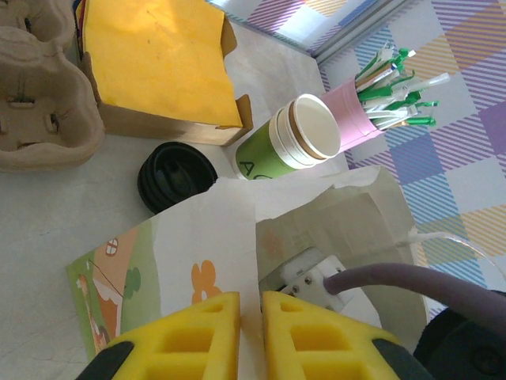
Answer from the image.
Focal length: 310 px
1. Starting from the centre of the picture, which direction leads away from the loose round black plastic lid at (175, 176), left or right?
right
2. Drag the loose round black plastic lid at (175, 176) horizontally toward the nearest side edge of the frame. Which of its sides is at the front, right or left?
left
